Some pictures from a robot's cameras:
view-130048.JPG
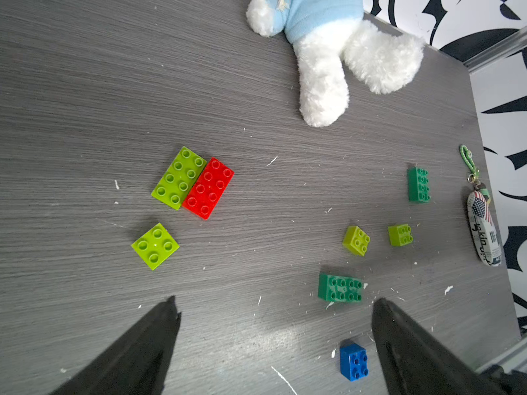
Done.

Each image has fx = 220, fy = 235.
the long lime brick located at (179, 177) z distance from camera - 10 inches.
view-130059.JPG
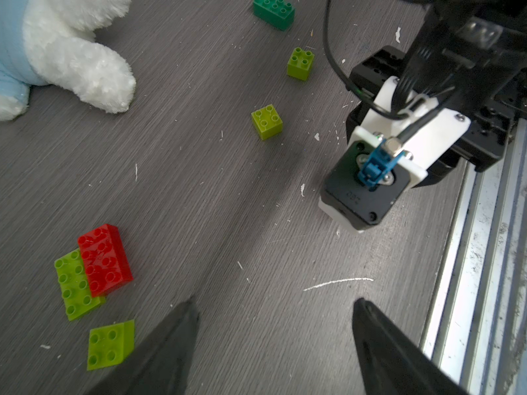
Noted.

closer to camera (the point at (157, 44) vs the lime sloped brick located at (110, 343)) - The lime sloped brick located at (110, 343).
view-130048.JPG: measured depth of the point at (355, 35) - 12 inches.
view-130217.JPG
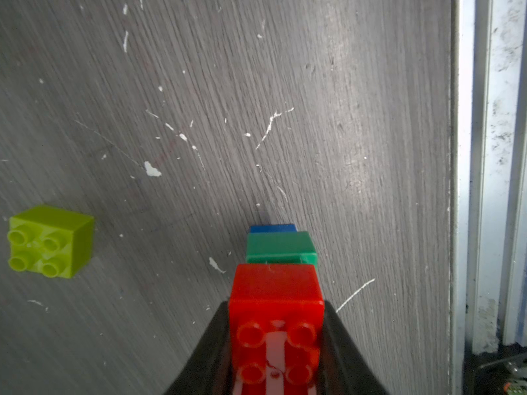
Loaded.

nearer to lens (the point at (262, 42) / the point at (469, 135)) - The point at (262, 42).
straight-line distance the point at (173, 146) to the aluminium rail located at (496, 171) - 9 inches.
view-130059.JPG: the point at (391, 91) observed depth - 5 inches.
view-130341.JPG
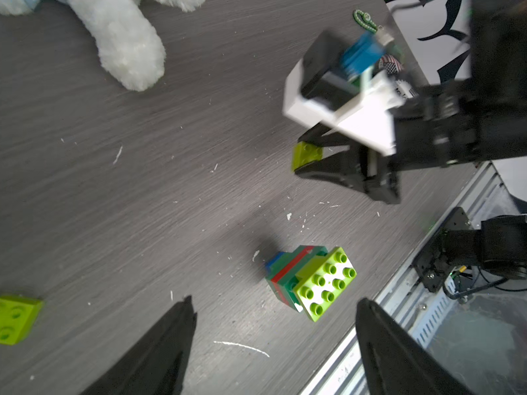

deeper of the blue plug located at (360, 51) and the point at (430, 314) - The point at (430, 314).
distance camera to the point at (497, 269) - 13 inches.
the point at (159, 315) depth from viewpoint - 11 inches.
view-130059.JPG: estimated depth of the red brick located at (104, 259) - 9 inches.
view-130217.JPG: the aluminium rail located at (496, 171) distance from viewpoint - 6 inches.
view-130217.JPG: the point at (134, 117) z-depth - 5 inches.
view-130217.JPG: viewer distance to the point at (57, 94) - 5 inches.
